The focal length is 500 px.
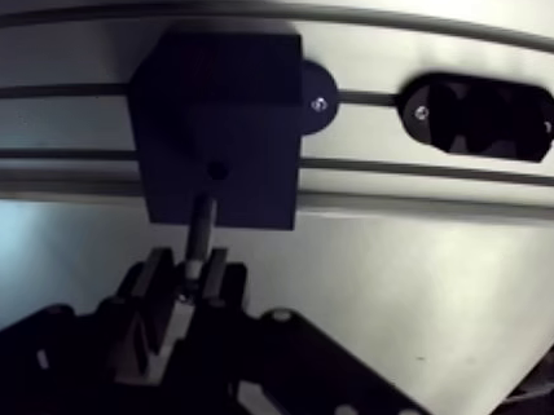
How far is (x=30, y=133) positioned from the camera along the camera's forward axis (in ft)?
0.980

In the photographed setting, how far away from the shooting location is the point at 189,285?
0.173 meters

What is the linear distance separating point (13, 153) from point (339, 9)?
236 mm

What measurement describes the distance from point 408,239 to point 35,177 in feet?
0.884

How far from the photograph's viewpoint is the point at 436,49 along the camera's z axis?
0.819ft

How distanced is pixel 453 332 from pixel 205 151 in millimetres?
314

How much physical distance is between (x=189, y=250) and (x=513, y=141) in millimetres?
177

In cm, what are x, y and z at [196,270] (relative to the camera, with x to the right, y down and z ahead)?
(-2.9, 2.3, 17.6)

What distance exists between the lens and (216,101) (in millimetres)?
202

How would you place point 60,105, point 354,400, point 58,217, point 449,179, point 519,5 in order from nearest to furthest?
point 354,400 → point 519,5 → point 60,105 → point 449,179 → point 58,217

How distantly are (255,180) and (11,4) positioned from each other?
174 millimetres

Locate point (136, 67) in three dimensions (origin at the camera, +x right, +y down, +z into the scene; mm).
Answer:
(-79, -79, 265)

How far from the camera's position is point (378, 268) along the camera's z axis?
364 mm

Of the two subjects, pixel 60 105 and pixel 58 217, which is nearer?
pixel 60 105

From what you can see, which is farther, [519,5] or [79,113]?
[79,113]

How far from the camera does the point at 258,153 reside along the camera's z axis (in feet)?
0.714

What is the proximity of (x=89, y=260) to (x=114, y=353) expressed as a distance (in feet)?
0.921

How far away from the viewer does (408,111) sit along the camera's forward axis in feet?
0.880

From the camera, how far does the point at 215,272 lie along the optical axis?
157 millimetres

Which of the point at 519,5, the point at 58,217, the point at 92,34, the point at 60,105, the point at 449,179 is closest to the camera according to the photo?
the point at 519,5

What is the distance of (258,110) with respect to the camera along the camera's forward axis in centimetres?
20.2

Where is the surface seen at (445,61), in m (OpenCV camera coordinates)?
(0.093, -0.081, 0.254)

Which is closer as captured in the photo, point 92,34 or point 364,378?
point 364,378
